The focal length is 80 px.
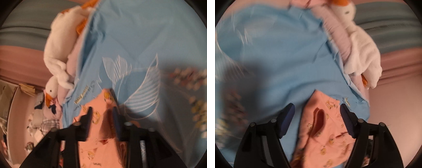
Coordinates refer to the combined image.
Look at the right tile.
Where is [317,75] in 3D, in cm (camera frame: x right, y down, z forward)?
(-0.3, -2.5, 20.4)

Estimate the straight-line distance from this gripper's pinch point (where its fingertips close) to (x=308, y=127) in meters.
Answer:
0.056

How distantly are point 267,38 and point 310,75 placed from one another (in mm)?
124

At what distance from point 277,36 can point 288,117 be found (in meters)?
0.144

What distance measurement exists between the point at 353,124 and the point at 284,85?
0.117 meters

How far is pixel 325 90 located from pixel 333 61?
143mm

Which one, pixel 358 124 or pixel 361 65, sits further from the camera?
pixel 361 65

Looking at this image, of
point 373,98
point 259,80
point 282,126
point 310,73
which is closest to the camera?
point 282,126

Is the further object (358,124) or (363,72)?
(363,72)

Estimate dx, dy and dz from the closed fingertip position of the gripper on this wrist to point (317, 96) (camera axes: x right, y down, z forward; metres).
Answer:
(-0.002, -0.007, 0.050)

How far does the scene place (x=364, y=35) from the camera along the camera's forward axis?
345 mm

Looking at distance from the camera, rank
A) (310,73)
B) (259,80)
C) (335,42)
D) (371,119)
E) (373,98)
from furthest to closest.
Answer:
1. (373,98)
2. (371,119)
3. (335,42)
4. (310,73)
5. (259,80)

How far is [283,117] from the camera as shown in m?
0.082

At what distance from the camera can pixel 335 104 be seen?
25.0 centimetres

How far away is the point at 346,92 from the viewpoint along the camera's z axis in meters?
0.357

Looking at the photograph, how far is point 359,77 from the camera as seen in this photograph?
40.6cm

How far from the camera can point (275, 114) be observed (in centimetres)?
10.3

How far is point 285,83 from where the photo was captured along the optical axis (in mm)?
129

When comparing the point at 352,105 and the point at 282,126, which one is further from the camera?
the point at 352,105

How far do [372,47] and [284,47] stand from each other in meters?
0.449

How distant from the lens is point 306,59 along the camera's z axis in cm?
18.2

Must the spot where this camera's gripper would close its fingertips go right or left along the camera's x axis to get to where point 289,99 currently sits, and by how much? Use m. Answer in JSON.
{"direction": "left", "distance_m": 0.051}

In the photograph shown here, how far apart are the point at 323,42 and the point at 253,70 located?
0.762 feet

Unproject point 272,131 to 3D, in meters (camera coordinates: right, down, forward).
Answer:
(-0.045, 0.045, 0.057)

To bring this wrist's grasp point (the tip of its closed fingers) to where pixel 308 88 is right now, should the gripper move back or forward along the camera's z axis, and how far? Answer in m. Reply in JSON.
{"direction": "forward", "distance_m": 0.042}

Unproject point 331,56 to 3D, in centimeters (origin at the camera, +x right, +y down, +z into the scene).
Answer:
(5.0, -11.4, 29.7)

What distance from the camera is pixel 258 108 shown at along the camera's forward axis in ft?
0.278
